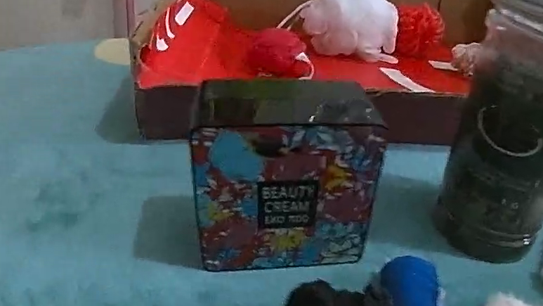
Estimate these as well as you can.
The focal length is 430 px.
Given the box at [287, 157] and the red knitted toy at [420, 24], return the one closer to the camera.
the box
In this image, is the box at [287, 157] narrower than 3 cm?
no
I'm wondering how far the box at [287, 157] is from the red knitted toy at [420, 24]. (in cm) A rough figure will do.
approximately 33 cm
